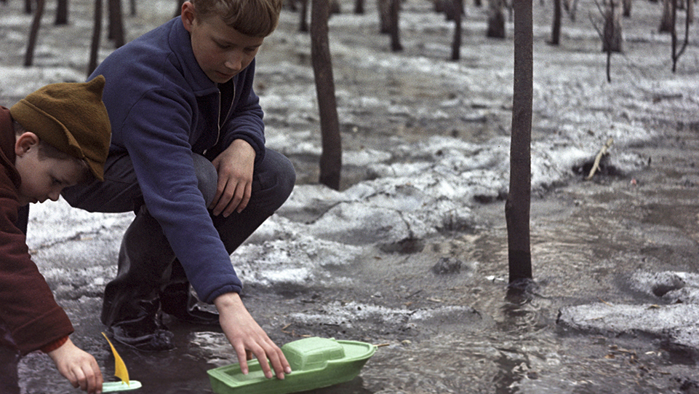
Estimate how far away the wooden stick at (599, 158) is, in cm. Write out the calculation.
Endpoints: (611, 137), (586, 180)
Physical size ≈ 29.0 cm
Size in pixels = √((611 − 586)² + (180 − 137)²) = 50 px
Focal length ≈ 780 px
Distance from the camera = focal length × physical size / size in pixels = 780 × 29.0 / 50 = 452.4 cm
